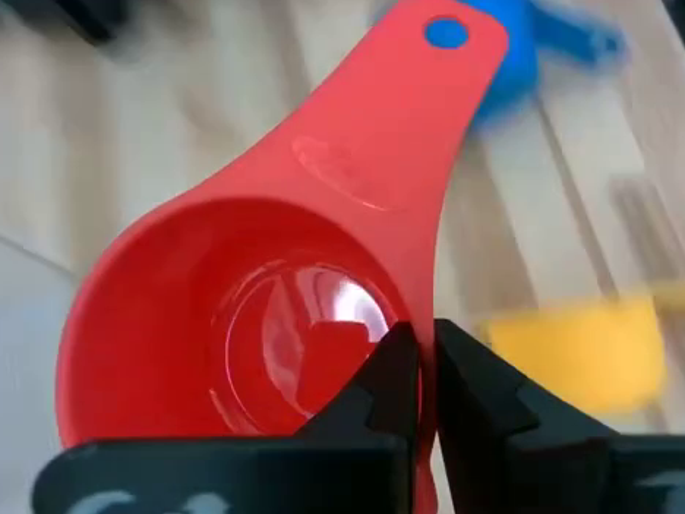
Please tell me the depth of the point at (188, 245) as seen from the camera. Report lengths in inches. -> From where the picture was taken, the point at (188, 245) is about 4.7 in away.
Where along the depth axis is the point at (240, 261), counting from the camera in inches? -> The range from the camera to the point at (240, 261) is 5.3 in.
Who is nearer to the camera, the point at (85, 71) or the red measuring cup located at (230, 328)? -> Comparing the point at (85, 71) and the red measuring cup located at (230, 328), the smaller distance from the camera belongs to the red measuring cup located at (230, 328).
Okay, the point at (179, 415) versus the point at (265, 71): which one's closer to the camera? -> Of the point at (179, 415) and the point at (265, 71), nearest the camera position is the point at (179, 415).
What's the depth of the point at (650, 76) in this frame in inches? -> The z-distance from the camera to the point at (650, 76) is 11.0 in.
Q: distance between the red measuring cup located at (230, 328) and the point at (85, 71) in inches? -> The distance separating the red measuring cup located at (230, 328) and the point at (85, 71) is roughly 11.8 in.
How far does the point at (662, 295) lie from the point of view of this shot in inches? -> The estimated depth of the point at (662, 295) from the camera is 9.6 in.
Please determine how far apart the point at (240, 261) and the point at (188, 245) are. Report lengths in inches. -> The estimated distance from the point at (188, 245) to the point at (240, 261) is 0.7 in.
